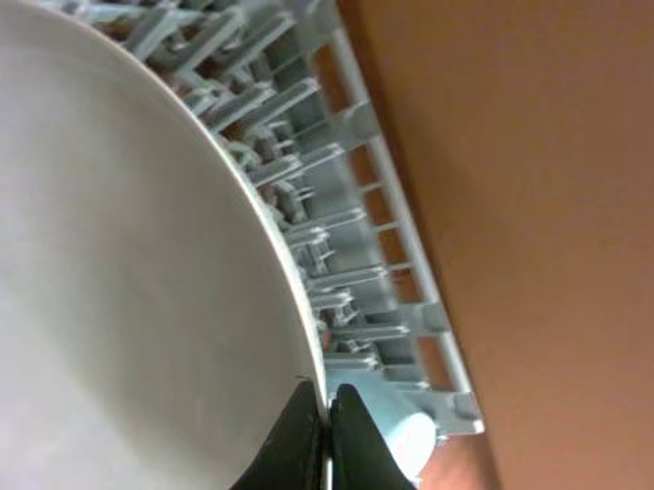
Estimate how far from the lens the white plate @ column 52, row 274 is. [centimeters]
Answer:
15.9 centimeters
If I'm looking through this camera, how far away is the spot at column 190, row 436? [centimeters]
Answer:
15.2 centimeters
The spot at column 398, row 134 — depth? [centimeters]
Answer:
59.6 centimeters
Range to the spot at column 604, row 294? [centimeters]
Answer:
50.7 centimeters
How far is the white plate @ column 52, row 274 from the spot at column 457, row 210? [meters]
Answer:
0.505 meters
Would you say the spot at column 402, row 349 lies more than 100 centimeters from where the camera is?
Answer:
No
